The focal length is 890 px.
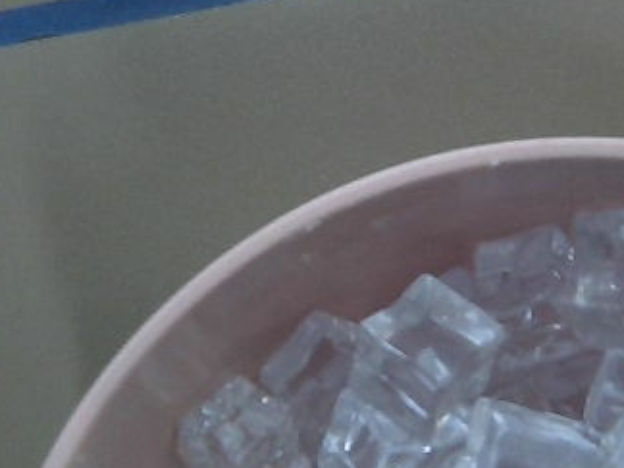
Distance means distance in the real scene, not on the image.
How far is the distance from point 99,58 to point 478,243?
0.408 feet

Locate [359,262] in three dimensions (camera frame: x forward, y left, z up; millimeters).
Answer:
(181, -10, -6)

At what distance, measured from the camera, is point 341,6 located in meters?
0.245

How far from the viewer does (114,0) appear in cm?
25.1

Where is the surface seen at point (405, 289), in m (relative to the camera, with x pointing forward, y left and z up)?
(0.192, -0.020, -0.012)

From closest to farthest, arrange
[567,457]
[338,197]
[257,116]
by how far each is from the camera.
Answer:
[338,197], [567,457], [257,116]

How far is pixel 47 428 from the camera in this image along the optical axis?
0.833 feet

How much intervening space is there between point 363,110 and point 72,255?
9.0 centimetres

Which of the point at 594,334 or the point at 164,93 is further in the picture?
the point at 164,93

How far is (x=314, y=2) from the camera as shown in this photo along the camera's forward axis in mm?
246

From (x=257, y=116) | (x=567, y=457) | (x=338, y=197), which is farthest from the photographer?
(x=257, y=116)

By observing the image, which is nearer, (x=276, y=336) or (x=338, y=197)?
(x=338, y=197)

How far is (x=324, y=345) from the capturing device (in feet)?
0.656

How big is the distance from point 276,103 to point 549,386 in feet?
0.354

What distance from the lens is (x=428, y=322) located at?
0.187m

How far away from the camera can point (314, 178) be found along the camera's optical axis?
246mm

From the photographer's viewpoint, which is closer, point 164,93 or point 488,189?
point 488,189

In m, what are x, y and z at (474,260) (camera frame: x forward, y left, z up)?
(0.194, -0.036, -0.006)

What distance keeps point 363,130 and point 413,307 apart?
2.86 inches

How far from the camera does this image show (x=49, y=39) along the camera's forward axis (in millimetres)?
253

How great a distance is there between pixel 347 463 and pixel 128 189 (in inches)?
4.02

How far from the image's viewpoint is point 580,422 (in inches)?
7.40

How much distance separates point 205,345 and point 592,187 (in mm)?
78
